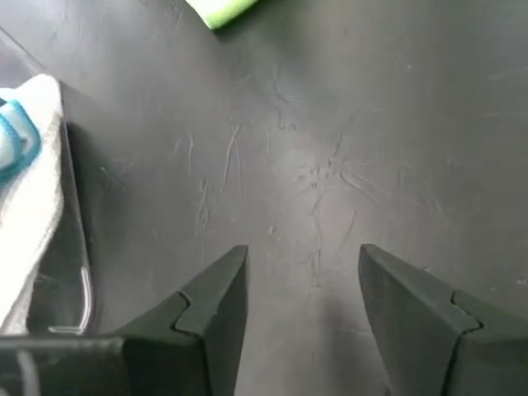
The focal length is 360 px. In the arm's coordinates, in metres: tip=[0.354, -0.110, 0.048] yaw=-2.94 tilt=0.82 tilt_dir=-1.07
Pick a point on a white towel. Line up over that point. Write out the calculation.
White towel: at (23, 230)
Where the gripper would land: (331, 290)
Error right in the image ≈ -0.168 m
Error up in the image ≈ 0.039 m
Image right, in the arm's axes = (cos(yaw), sin(yaw)) = (cos(-2.94), sin(-2.94)) = (-0.980, -0.200)
Image up, in the arm's axes = (-sin(yaw), cos(yaw)) = (0.200, -0.980)
Move = error right × image right + error up × image up = -0.168 × (-0.980, -0.200) + 0.039 × (0.200, -0.980) = (0.172, -0.005) m
Goal = tip + move = (0.354, -0.110) + (0.172, -0.005) = (0.526, -0.115) m
Length of the move = √(0.172² + (-0.005)²) = 0.172 m
Lined up before moving (within 0.02 m)? 0.172 ≥ 0.02, so no
